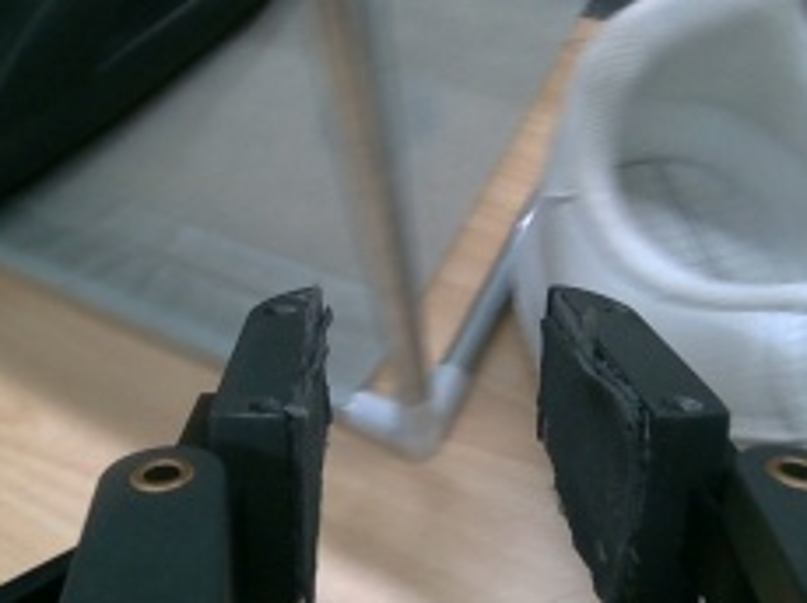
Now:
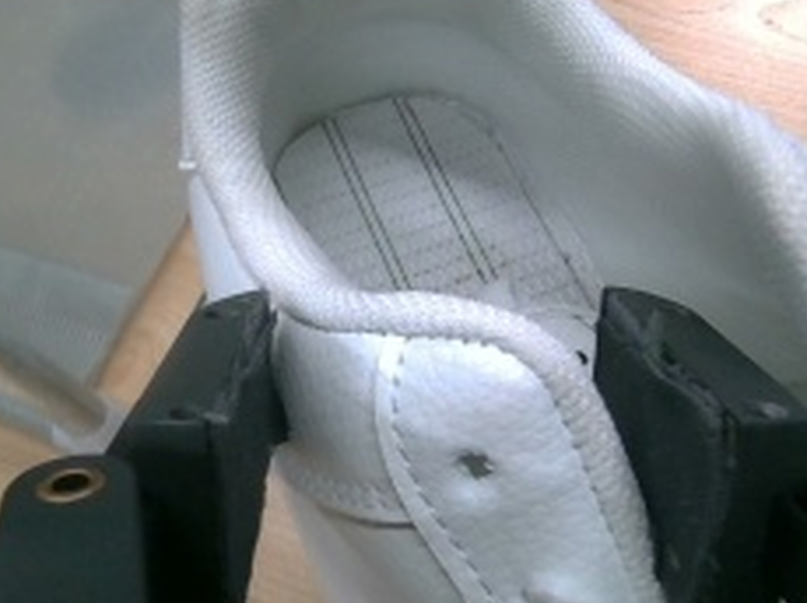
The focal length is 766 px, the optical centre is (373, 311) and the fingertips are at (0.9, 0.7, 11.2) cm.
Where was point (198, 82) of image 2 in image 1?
[586, 133]
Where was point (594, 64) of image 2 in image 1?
out of view
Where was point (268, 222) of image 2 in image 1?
[638, 238]
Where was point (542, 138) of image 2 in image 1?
[791, 201]
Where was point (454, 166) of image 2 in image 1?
[706, 219]
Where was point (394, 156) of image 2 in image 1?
[659, 207]
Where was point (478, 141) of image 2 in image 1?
[724, 202]
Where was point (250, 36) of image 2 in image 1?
[625, 105]
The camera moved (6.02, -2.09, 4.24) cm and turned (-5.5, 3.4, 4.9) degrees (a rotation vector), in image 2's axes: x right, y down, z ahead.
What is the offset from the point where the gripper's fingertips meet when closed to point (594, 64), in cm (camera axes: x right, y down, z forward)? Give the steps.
In image 1: out of view, so can't triangulate
Depth by eye ≈ 13.3 cm
Right of the camera = (x − centre x) × depth ÷ focal length = (594 − 373) × 13.3 ÷ 766 = 3.8 cm
Down from the camera = (y − centre y) × depth ÷ focal length = (64 − 311) × 13.3 ÷ 766 = -4.3 cm
Offset = (right, down, depth) − fingertips = (3.8, -4.3, 13.3) − (0.9, 0.7, 11.2) = (2.9, -5.0, 2.1) cm
If I closed now, would that point be between the fingertips? no
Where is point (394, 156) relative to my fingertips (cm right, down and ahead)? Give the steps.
In image 1: (659, 207)
Lens distortion: small
With the camera's turn undone = (659, 207) rotated by (5.5, -3.4, -4.9) degrees = (600, 111)
Shift in x = 600 − 394 = 206 px
Pixels from centre = 600 − 373 = 227 px
Depth = (focal length × move right − pixels from centre × move ahead) ÷ shift = (766 × 6.02 − 227 × 4.24) ÷ 206 = (4611.32 − 962.48) ÷ 206 = 3648.84 ÷ 206 = 17.7 cm
Right of the camera = (x − centre x) × depth ÷ focal length = (394 − 373) × 17.7 ÷ 766 = 0.5 cm
Down from the camera = (y − centre y) × depth ÷ focal length = (156 − 311) × 17.7 ÷ 766 = -3.6 cm
Offset = (right, down, depth) − fingertips = (0.5, -3.6, 17.7) − (0.9, 0.7, 11.2) = (-0.4, -4.3, 6.5) cm
If I closed now, would that point be between the fingertips? no
